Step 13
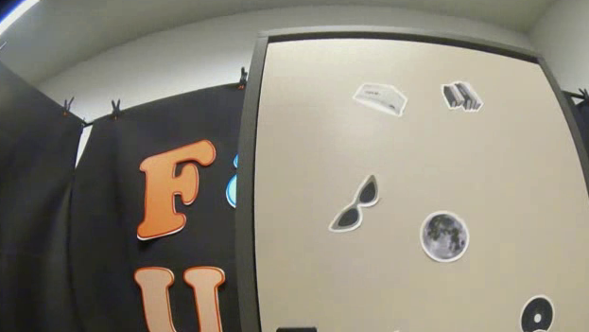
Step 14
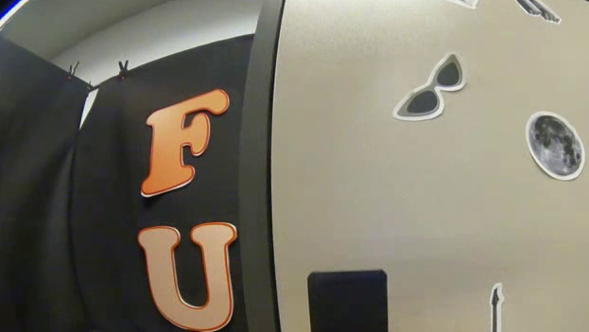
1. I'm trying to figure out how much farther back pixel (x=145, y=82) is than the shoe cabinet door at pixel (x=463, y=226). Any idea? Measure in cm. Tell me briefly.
Pixel (x=145, y=82) is farther by 87.7 cm.
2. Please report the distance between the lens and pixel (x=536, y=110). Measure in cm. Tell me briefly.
Around 14.3 cm.
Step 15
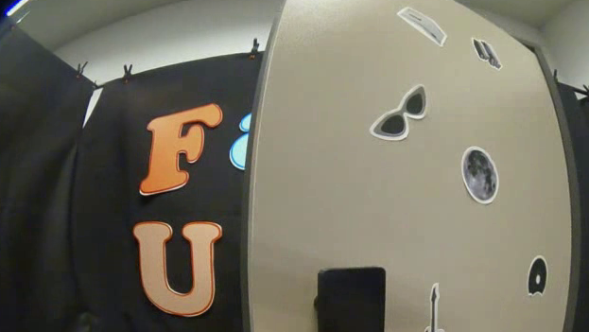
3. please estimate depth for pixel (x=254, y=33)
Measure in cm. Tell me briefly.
I'd estimate 122.3 cm.
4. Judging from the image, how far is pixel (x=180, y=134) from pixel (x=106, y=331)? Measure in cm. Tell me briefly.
Around 75.3 cm, point to point.
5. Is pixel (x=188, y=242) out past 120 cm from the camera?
no
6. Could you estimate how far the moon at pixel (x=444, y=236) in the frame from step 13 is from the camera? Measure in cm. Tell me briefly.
Estimated at 23.2 cm.
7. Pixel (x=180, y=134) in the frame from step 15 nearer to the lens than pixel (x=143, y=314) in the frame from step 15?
no
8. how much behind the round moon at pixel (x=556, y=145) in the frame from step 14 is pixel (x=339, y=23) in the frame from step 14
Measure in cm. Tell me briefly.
It's 5.3 cm deeper.
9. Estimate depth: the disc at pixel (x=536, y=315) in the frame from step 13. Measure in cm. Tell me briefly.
Around 18.6 cm.
